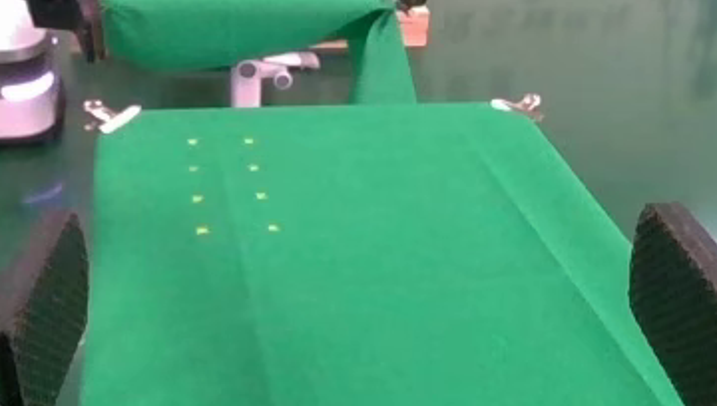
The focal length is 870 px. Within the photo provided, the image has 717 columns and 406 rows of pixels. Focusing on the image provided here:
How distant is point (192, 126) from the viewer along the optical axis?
1.05m

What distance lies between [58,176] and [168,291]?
1002 mm

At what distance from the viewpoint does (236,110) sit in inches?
42.79

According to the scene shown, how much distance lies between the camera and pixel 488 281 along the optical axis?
83.6 cm

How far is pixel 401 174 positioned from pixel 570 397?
0.35 meters

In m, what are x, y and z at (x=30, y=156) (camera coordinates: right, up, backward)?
(-0.677, 0.097, -1.752)

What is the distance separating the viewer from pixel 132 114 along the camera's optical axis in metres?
1.06

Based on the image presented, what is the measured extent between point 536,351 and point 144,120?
556 mm

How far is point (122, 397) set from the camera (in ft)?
2.27

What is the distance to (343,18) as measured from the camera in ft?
4.62

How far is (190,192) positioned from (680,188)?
4.208ft

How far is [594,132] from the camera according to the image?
2.05 meters

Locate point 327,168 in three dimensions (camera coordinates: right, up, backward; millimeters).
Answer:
(-37, 40, -988)

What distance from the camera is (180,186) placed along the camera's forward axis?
3.078 feet

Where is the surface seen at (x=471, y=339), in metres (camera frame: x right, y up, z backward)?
(0.097, -0.119, -0.771)

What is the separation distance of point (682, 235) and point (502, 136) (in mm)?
930

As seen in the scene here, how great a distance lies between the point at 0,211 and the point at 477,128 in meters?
0.97

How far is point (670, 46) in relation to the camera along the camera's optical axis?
8.027 ft
